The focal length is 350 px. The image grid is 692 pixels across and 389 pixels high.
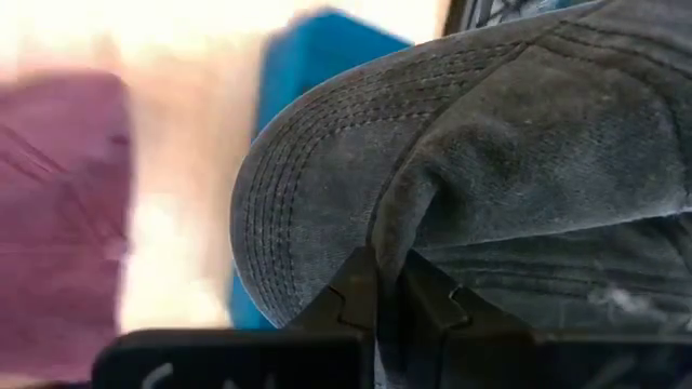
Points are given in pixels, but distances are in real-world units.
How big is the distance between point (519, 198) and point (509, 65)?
0.120 feet

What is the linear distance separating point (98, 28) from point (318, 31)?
0.393 feet

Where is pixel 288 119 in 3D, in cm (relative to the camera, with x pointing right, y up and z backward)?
(-2.0, 2.7, -11.9)

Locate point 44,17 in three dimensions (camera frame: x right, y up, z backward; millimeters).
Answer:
(-151, 91, -175)

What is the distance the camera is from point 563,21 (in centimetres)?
9.3

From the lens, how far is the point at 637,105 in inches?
3.25

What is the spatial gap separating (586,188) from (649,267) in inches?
2.11

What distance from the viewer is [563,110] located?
0.09 metres

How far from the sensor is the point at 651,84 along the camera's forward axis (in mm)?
82

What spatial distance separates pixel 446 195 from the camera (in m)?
0.09

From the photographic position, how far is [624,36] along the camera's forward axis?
8.6cm

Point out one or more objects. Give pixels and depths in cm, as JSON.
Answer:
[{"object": "stitched brim", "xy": [283, 205], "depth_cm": 11.5}]

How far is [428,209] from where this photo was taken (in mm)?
95

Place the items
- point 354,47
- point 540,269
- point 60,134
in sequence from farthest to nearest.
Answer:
1. point 354,47
2. point 60,134
3. point 540,269

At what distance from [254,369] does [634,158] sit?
0.318 feet

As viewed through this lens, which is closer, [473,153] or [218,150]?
[473,153]

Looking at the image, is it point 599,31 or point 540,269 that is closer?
point 599,31

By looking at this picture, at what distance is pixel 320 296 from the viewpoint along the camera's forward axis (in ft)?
0.23
